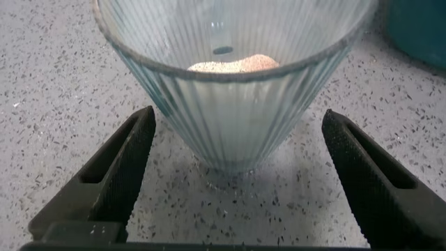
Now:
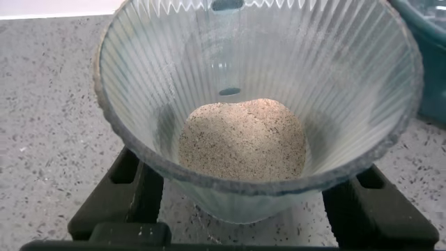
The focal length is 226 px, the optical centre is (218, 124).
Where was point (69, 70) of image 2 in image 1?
[60, 27]
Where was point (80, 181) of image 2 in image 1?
[76, 134]
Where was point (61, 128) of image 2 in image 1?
[54, 84]
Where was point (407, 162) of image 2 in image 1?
[410, 111]
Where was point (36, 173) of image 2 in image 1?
[31, 128]
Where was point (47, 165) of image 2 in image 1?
[41, 120]
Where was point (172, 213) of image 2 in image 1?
[170, 162]
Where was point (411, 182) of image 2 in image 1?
[413, 131]
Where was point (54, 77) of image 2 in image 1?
[45, 34]
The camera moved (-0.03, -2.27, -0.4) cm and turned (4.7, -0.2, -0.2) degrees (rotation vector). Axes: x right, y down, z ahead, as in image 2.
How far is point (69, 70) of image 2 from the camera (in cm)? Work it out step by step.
Same point in image 1: (60, 27)
Lens distortion: small
Corrected for the turn = (60, 27) rotated by (-4.7, 0.2, 0.2) degrees = (66, 48)
Disparity in y = 48 - 70 = -22 px
Pixels from centre = 48 - 124 = -76 px
Depth = (focal length * move down - pixels from centre * move ahead) / disparity = (226 * (-2.27) - (-76) * (-0.4)) / (-22) = (-513.02 - 30.4) / (-22) = -543.42 / (-22) = 24.7 cm
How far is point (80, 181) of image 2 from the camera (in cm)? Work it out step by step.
Same point in image 1: (76, 134)
Lens distortion: small
Corrected for the turn = (76, 134) rotated by (-4.7, 0.2, 0.2) degrees = (76, 152)
Disparity in y = 152 - 181 = -29 px
Pixels from centre = 152 - 124 = 28 px
Depth = (focal length * move down - pixels from centre * move ahead) / disparity = (226 * (-2.27) - 28 * (-0.4)) / (-29) = (-513.02 - (-11.2)) / (-29) = -501.82 / (-29) = 17.3 cm
